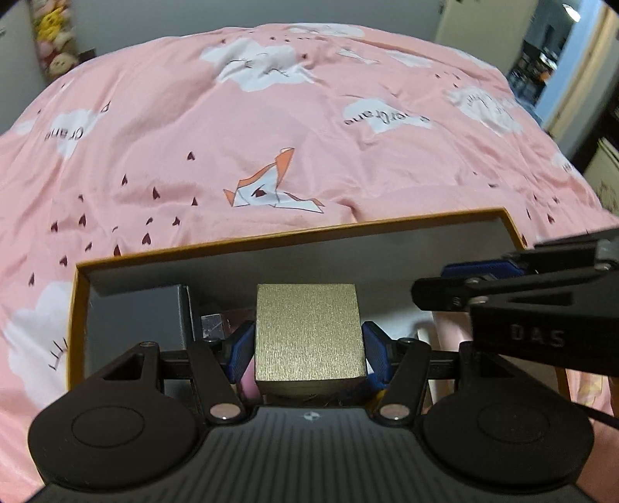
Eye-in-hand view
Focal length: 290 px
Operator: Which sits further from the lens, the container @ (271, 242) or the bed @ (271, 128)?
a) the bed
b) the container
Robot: a
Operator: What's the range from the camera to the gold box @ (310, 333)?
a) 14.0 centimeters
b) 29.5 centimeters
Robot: a
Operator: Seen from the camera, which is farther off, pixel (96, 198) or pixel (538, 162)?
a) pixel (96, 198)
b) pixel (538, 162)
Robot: b
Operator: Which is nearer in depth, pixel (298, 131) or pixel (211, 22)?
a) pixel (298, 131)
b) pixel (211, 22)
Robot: a
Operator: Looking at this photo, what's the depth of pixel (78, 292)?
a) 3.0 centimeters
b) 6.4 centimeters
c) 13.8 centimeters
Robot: c
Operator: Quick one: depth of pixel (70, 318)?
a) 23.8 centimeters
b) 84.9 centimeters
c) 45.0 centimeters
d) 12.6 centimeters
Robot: d
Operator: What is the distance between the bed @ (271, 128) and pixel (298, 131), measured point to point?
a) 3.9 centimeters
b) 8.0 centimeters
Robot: a
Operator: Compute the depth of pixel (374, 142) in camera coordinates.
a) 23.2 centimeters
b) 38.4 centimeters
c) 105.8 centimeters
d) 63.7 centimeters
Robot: b
